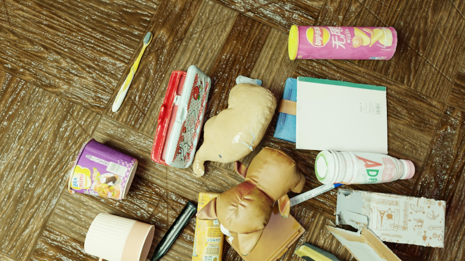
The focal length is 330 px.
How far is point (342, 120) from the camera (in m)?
0.69
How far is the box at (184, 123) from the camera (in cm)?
66.3
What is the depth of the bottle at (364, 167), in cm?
67.3
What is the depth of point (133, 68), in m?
0.70
